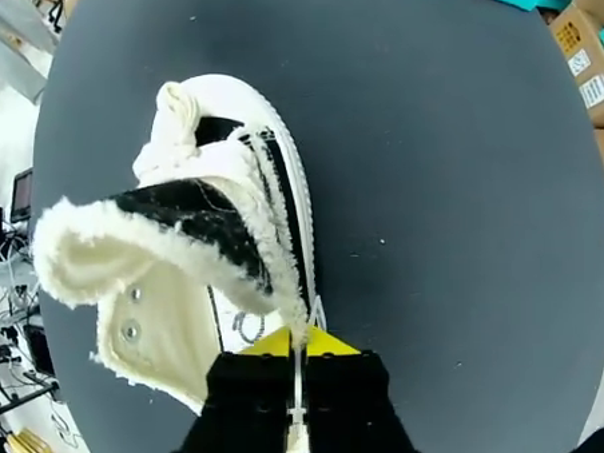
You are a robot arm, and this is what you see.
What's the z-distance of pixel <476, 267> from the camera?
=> 18.8 cm
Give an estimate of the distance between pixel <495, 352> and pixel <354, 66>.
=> 27.0 cm
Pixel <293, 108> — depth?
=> 19.9 cm
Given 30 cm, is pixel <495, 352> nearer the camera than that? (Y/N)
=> Y
